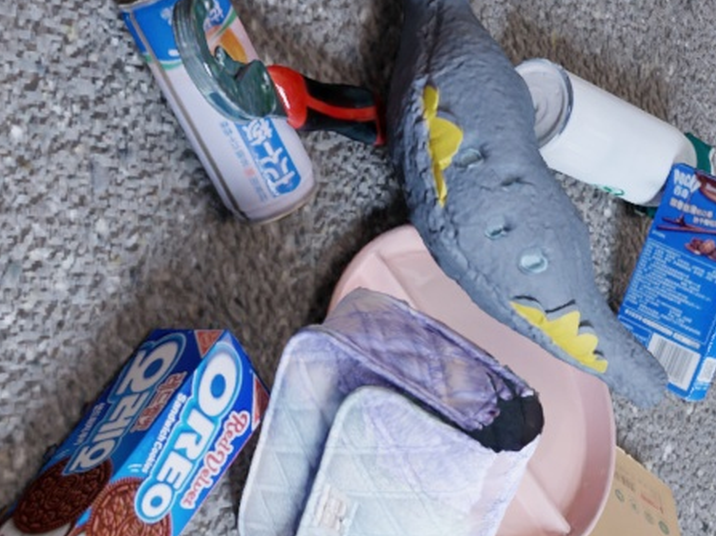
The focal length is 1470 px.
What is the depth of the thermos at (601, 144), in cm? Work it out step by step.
Edge pixels: (516, 66), (709, 169)
Physical size across the line of sight ~ 16.1 cm
Size in the image = sqrt((709 - 516)**2 + (169 - 66)**2) = 219 px
Depth = focal length * physical size / size in the image = 1470 * 16.1 / 219 = 108.1 cm
